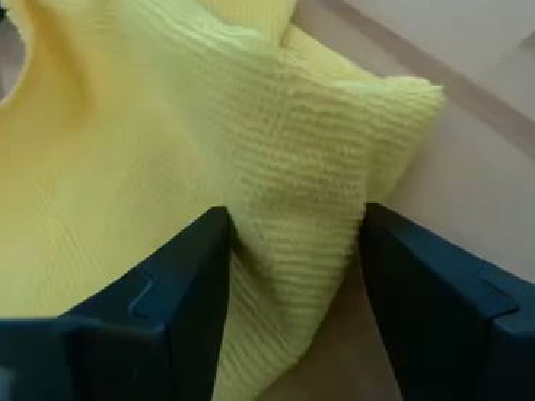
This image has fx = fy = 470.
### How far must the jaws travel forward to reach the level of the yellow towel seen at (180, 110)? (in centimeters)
1.8 centimeters

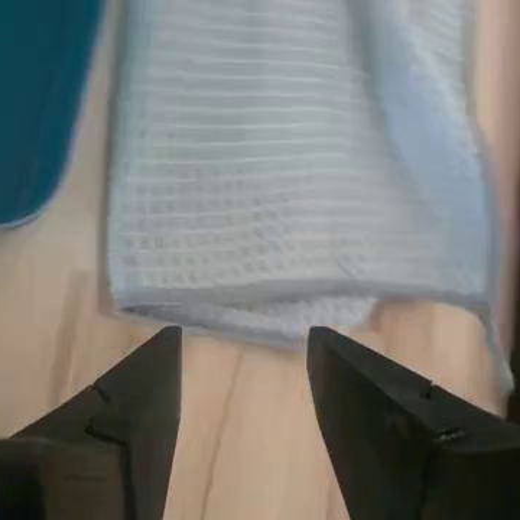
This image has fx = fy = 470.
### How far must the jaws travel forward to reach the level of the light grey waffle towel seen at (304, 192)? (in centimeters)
12.7 centimeters

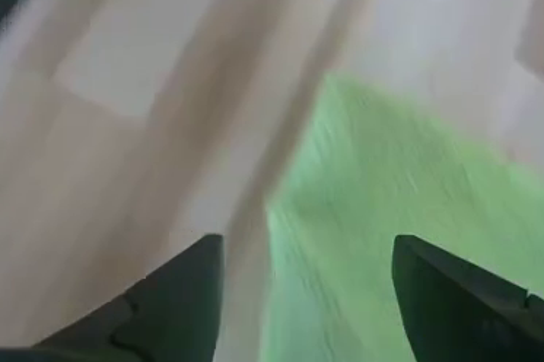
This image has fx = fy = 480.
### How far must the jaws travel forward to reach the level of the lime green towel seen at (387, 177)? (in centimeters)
8.0 centimeters

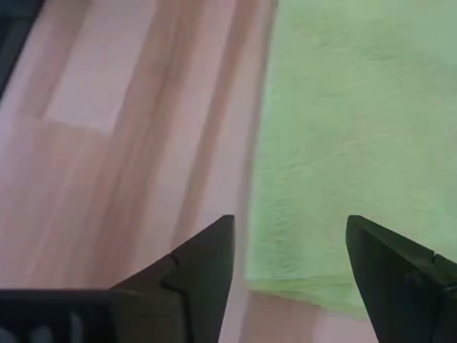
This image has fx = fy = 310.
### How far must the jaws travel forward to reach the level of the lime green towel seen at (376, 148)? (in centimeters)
8.4 centimeters

